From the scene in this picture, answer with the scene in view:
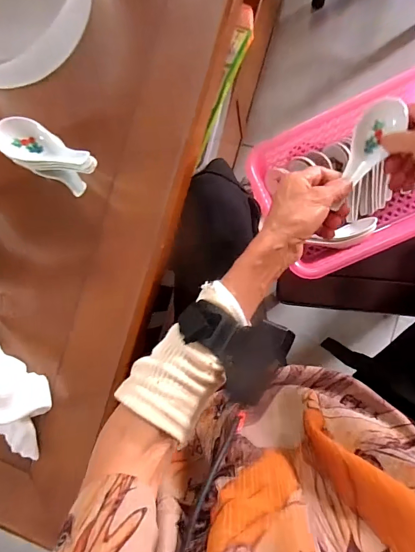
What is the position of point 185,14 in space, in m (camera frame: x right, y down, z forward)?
(-0.028, -0.340, 0.468)

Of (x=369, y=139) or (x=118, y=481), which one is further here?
(x=369, y=139)

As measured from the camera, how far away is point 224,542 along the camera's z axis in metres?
0.216

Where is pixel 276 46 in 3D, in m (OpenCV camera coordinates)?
(0.172, -0.571, 0.896)

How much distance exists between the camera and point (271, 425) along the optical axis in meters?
0.355

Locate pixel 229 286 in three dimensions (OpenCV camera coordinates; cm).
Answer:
(1.9, 1.0, 31.5)

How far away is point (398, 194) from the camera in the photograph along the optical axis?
57.1 centimetres

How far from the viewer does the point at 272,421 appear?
36.0 cm

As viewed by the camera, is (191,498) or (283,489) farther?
(191,498)

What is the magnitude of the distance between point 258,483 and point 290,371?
17.4 cm

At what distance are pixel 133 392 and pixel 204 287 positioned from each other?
0.107m

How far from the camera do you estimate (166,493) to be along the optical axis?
311 mm

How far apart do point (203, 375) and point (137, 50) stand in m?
0.412

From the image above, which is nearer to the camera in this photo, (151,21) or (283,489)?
(283,489)

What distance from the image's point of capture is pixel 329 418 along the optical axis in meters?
0.364

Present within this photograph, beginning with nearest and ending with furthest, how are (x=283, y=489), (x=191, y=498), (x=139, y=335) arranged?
1. (x=283, y=489)
2. (x=191, y=498)
3. (x=139, y=335)

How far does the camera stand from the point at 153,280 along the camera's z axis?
15.93 inches

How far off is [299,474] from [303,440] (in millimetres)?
36

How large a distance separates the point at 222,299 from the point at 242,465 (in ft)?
0.455

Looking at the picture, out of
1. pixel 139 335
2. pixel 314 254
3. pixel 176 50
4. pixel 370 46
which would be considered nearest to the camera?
pixel 139 335

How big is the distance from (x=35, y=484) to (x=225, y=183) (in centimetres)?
41.3

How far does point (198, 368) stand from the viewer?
0.293 meters

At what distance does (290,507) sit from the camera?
0.252 m
